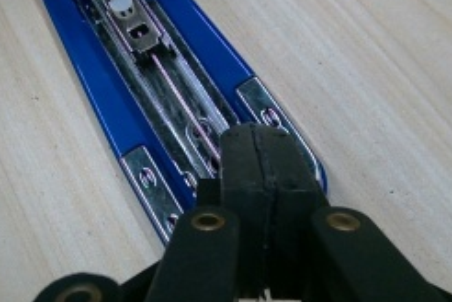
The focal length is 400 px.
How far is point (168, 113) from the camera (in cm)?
13.5
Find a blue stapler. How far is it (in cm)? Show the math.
Position in the image: (173, 89)
Opposite edges: (89, 98), (214, 28)
Size in the image = √((214 - 89)² + (98 - 28)²) = 143 px
Actual size ≈ 5.1 cm
Distance from the camera = focal length × actual size / size in the image = 400 × 5.1 / 143 = 14.3 cm
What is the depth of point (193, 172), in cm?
12.8
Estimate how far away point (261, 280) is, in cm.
7.2
